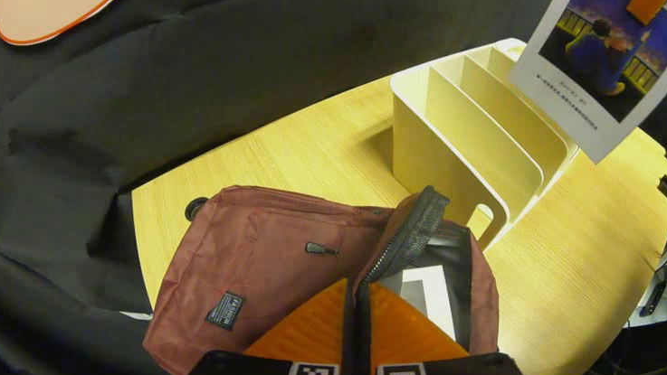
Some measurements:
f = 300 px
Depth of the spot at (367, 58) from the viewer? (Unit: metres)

0.546 m.

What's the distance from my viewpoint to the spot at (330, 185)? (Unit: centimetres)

It's 48.3 cm away.

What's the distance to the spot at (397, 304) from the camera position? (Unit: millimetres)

Maybe 115 mm.

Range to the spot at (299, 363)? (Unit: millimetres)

The depth is 71 mm.

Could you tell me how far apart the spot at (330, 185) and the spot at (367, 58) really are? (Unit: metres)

About 0.318 m, straight-line.

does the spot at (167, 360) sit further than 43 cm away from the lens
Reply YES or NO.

NO

